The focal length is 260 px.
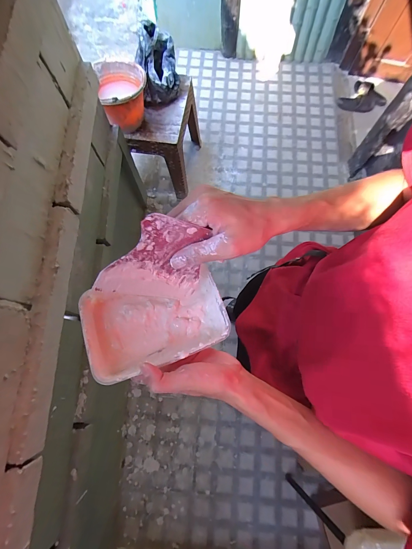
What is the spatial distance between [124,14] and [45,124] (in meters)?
1.868

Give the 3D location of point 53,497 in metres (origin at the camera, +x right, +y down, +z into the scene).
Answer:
(-0.400, 0.588, 0.682)

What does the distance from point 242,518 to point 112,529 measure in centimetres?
56.7

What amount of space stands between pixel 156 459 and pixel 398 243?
55.68 inches

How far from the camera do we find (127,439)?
1248mm

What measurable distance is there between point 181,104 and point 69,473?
1.486m

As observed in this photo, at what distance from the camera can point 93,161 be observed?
0.928m

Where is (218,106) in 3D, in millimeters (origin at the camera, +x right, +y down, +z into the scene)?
(85, -1148, 1773)

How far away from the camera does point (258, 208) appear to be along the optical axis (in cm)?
27.4

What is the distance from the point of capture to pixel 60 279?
65.1 cm

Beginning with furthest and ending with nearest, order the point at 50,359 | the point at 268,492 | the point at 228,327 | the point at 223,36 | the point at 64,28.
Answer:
the point at 223,36 > the point at 268,492 > the point at 64,28 > the point at 50,359 > the point at 228,327

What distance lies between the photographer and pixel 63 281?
25.93 inches

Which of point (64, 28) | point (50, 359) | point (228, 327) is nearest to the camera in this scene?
point (228, 327)

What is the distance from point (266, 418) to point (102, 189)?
3.169ft

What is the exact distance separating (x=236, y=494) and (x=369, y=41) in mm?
2721

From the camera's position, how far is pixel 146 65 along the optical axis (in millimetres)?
1096

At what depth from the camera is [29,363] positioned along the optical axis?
58.7 cm

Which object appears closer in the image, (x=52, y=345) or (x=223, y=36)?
(x=52, y=345)

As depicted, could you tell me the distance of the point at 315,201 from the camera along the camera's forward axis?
313 millimetres

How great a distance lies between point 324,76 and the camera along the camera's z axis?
1874 mm

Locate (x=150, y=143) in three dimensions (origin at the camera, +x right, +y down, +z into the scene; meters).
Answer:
(-0.255, -0.599, 1.189)

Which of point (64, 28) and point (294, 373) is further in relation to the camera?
point (64, 28)

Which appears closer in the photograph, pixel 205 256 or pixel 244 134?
pixel 205 256
